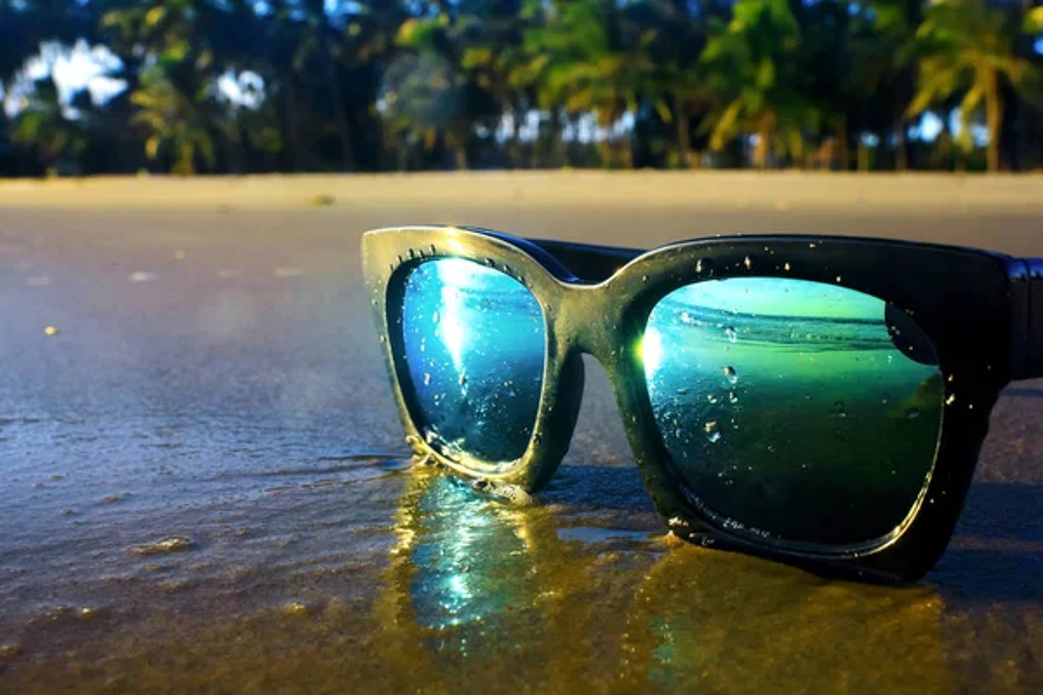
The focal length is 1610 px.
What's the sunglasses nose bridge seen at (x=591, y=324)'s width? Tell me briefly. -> To fit around the sunglasses nose bridge seen at (x=591, y=324), the fingers should spread 1.6 centimeters.
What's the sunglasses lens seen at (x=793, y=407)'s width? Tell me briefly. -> To fit around the sunglasses lens seen at (x=793, y=407), the fingers should spread 5.6 centimeters.
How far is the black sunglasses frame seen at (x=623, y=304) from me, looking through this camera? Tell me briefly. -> Looking through the camera, the black sunglasses frame seen at (x=623, y=304) is about 29.4 centimeters away.
